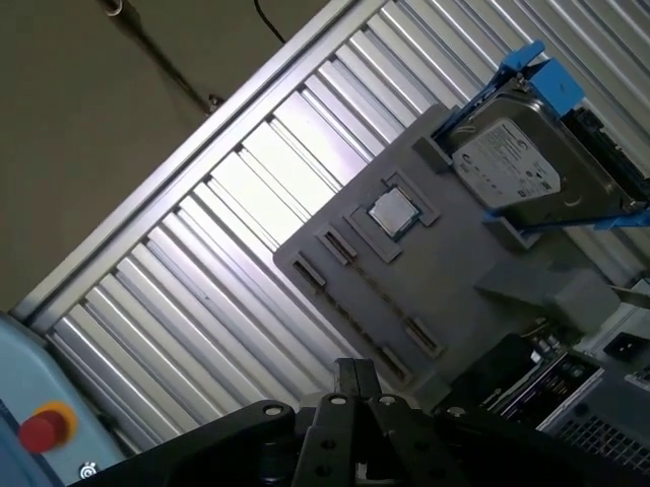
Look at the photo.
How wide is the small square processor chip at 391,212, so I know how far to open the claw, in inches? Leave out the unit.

1.4

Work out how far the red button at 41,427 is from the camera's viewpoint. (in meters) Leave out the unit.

0.304

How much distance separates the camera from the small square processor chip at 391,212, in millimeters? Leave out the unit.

345

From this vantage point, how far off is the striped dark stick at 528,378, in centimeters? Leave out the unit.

28.7

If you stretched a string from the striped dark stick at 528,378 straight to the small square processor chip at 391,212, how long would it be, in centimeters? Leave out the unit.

16.4

